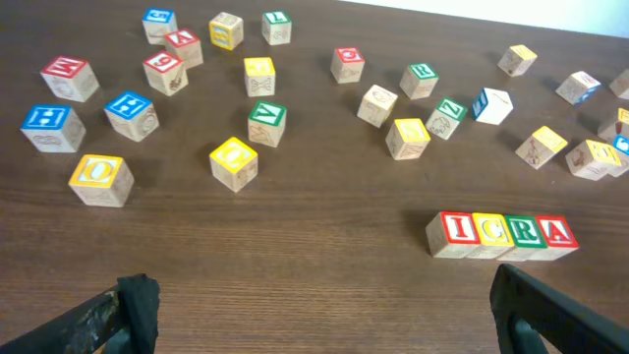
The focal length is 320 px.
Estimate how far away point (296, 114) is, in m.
0.362
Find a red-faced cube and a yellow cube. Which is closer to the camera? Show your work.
Red-faced cube: at (69, 75), depth ~ 30.9 cm
Yellow cube: at (232, 157), depth ~ 27.5 cm
Compare the depths: 27.5 < 30.9
Closer to the camera: yellow cube
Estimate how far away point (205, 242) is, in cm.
25.9
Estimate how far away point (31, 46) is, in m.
0.372
